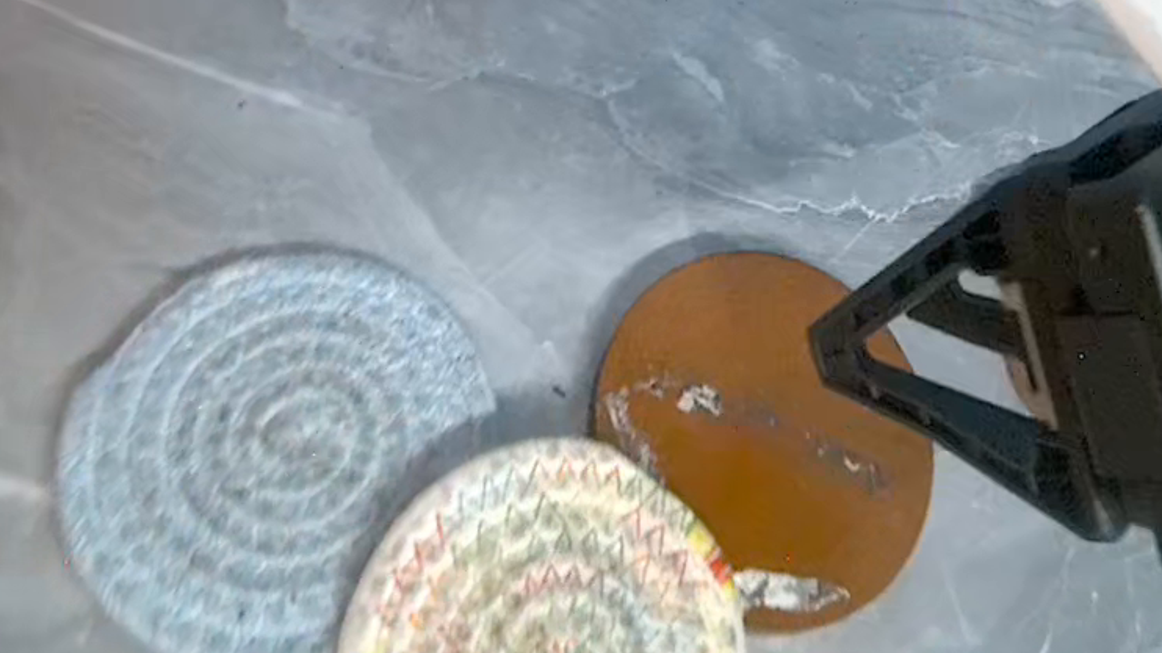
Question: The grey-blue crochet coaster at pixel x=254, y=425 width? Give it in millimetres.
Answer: I'd say 83 mm.

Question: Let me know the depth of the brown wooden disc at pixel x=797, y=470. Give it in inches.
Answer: 12.5 in, roughly.

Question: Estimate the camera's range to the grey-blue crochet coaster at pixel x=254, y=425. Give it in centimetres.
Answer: The depth is 28.3 cm.

